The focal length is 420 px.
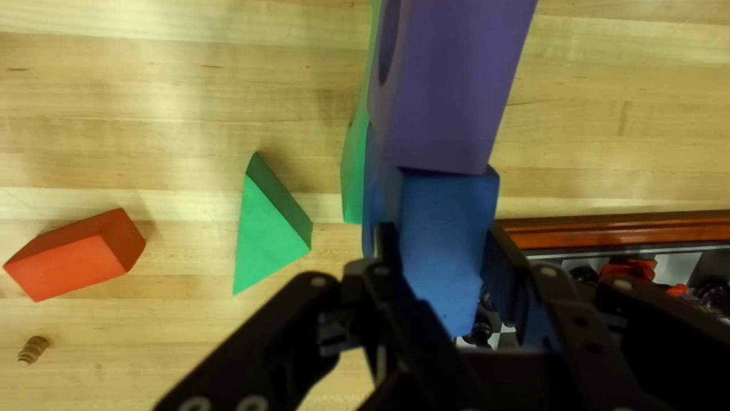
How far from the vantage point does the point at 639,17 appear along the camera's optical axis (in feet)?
0.888

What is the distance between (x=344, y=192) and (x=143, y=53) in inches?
6.01

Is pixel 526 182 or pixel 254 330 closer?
pixel 254 330

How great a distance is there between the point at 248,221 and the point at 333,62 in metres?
0.119

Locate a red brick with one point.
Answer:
(80, 254)

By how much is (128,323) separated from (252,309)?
110 millimetres

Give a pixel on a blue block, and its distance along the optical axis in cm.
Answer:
(450,212), 15.1 cm

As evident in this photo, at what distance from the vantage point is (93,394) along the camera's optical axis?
1.350 feet

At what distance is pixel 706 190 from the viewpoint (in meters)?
0.340

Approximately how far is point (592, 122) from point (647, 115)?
0.132 ft

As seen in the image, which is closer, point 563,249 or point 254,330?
point 254,330

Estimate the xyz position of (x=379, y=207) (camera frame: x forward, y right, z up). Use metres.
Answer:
(0.182, 0.006, -0.001)

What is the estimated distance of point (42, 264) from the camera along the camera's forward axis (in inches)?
11.22

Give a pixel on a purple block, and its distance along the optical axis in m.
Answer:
(456, 92), 0.130 m

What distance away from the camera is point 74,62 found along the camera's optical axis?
0.261m

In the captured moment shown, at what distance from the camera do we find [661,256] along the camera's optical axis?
348 mm

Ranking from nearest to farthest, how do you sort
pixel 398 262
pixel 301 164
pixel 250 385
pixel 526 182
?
pixel 250 385
pixel 398 262
pixel 301 164
pixel 526 182

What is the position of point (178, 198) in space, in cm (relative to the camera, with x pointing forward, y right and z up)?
(31.1, -13.9, 0.6)

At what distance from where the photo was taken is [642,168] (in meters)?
0.326

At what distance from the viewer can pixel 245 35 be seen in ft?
0.854

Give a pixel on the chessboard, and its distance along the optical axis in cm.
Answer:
[627, 233], 33.8 cm
